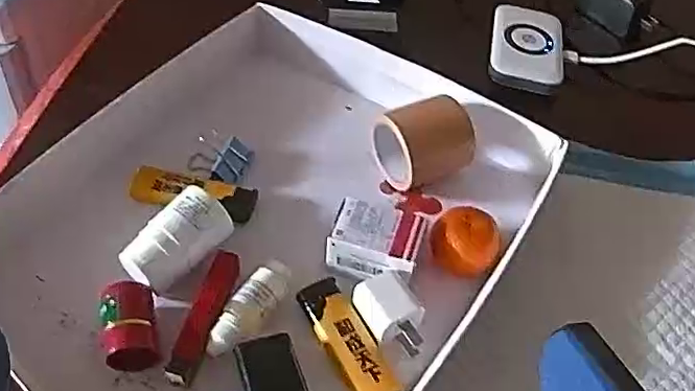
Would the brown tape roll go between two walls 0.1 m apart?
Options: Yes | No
Yes
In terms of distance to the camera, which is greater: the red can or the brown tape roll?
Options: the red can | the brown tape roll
the brown tape roll
